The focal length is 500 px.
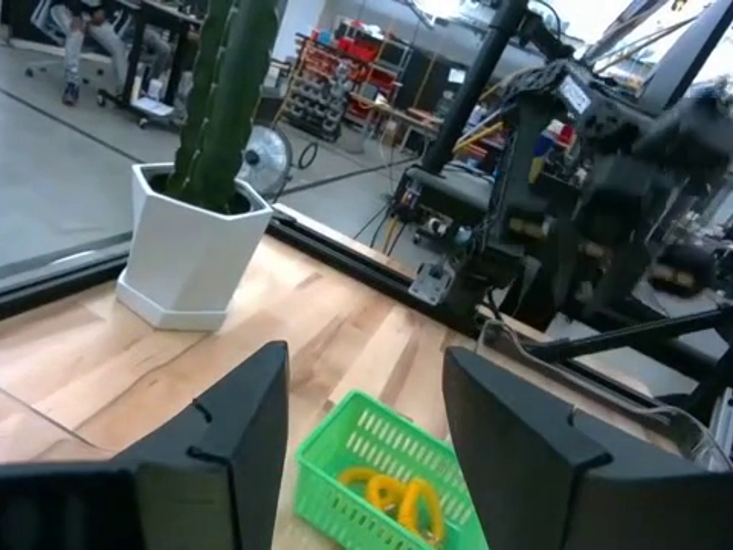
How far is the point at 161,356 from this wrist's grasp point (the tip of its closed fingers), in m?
0.342

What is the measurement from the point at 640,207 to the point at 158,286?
44.8 centimetres

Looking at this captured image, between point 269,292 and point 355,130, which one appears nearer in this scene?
point 269,292

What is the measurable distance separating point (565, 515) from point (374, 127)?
406.2cm

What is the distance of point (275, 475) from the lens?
3.50 inches

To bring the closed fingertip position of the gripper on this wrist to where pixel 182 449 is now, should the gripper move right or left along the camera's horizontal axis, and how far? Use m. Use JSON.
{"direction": "left", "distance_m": 0.024}

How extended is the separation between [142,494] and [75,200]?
8.660 feet

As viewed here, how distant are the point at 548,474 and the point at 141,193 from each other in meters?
0.470

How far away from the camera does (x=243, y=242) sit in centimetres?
49.5

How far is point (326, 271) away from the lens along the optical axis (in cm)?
63.7

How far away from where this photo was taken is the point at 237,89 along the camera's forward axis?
44.3 cm

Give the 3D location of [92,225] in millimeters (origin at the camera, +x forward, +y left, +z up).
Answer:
(2131, 1237, 224)

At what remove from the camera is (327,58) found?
3.753 m

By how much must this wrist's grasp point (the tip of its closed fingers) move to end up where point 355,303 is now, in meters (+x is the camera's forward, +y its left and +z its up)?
(0.481, 0.016, -0.014)

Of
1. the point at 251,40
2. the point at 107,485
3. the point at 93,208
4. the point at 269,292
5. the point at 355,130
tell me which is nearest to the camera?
the point at 107,485

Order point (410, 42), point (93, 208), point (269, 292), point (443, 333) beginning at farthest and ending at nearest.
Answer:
point (410, 42) > point (93, 208) > point (443, 333) > point (269, 292)

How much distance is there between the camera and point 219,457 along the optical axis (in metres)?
0.059

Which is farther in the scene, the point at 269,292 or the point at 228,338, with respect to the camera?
the point at 269,292

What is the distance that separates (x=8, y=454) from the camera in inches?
10.48

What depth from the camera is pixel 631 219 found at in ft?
1.506

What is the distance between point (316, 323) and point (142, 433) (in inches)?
8.93

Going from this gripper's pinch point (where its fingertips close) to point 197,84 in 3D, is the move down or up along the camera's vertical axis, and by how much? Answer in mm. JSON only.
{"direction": "up", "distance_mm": 192}

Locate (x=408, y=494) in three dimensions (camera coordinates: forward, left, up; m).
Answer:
(0.365, -0.030, -0.162)

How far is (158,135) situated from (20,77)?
3.859 feet

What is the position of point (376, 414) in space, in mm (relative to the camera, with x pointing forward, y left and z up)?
(402, -7, -114)

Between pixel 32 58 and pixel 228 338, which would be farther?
pixel 32 58

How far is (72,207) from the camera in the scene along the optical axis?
7.257 feet
